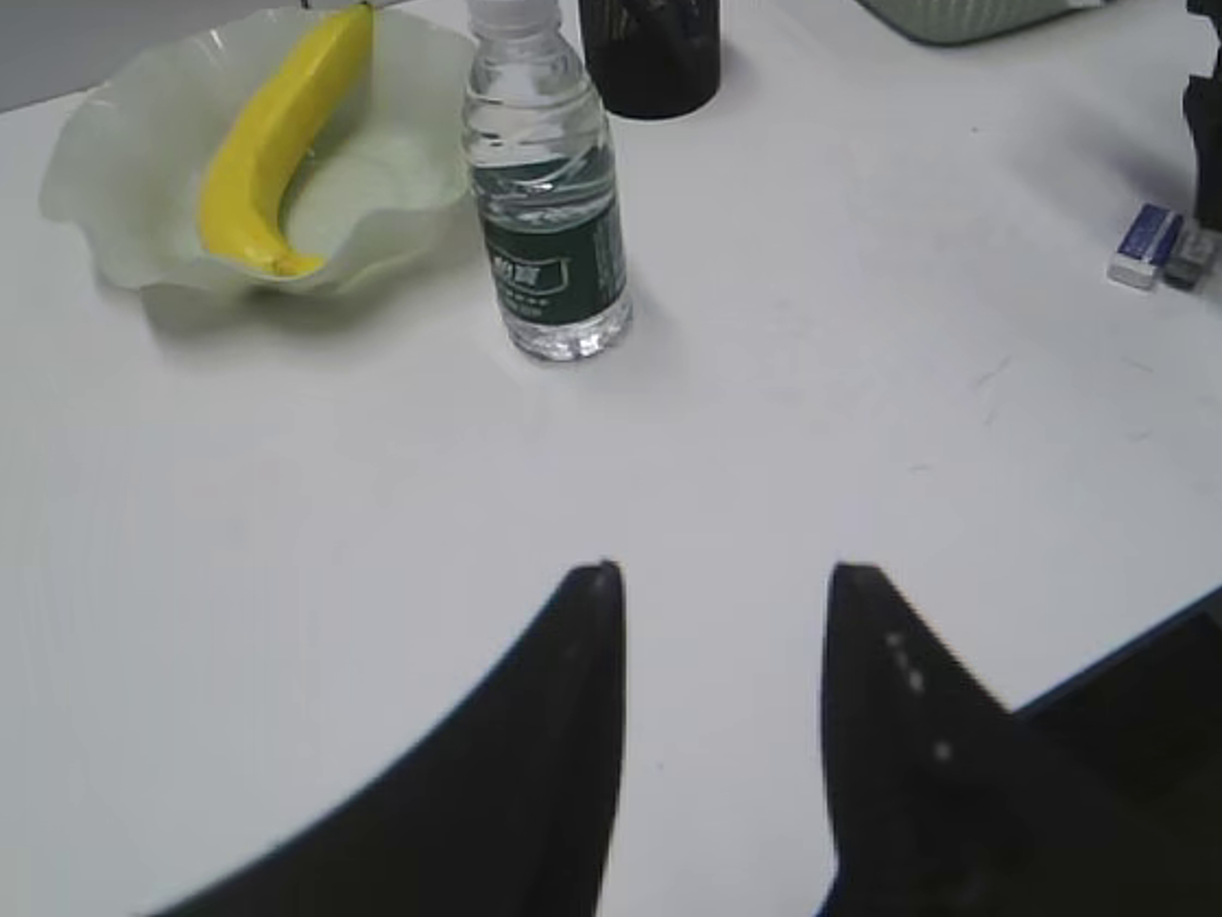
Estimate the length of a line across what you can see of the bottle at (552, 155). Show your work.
Real span ≈ 5.5 cm
Edge pixels: (471, 172), (610, 143)
Span in the image = √((610 − 471)² + (172 − 143)²) = 142 px
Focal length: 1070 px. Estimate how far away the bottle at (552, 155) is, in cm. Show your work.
Distance = focal length × real span ÷ span in the image = 1070 × 5.5 ÷ 142 = 41.4 cm
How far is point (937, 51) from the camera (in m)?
0.642
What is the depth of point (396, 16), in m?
0.584
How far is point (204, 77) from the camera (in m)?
0.572
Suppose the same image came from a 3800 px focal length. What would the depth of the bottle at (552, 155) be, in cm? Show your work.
Distance = focal length × real span ÷ span in the image = 3800 × 5.5 ÷ 142 = 147.2 cm
